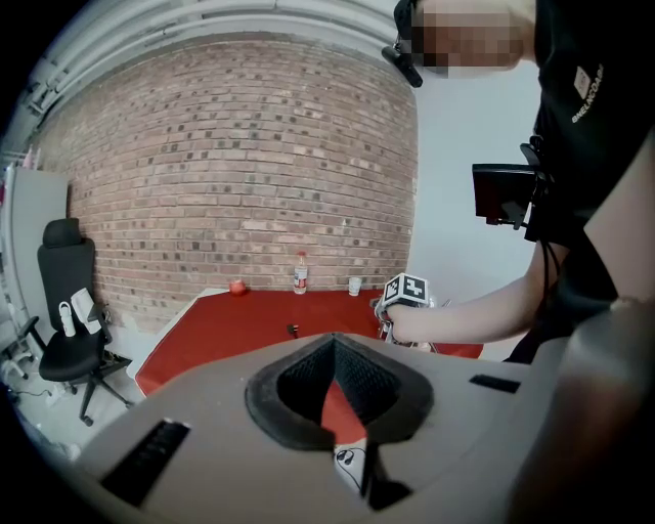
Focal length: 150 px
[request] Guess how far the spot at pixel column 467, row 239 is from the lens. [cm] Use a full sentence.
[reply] From the viewpoint of this photo, the spot at pixel column 467, row 239 is 64.0 centimeters away.
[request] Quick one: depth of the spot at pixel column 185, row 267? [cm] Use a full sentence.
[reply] In this image, the depth of the spot at pixel column 185, row 267 is roughly 64.2 centimeters.
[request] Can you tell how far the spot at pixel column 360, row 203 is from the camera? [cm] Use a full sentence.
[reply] The camera sees the spot at pixel column 360, row 203 at a depth of 85.2 centimeters.
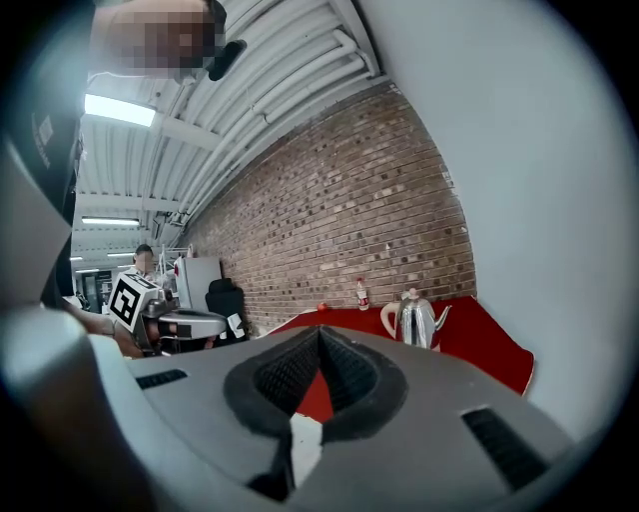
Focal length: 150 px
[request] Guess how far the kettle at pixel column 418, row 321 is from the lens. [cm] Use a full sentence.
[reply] From the viewpoint of this photo, the kettle at pixel column 418, row 321 is 40.7 centimeters away.
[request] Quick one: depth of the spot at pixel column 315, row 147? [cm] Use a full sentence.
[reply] In this image, the depth of the spot at pixel column 315, row 147 is roughly 118.7 centimeters.
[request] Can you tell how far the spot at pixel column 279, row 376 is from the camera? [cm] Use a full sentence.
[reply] The camera sees the spot at pixel column 279, row 376 at a depth of 6.1 centimeters.
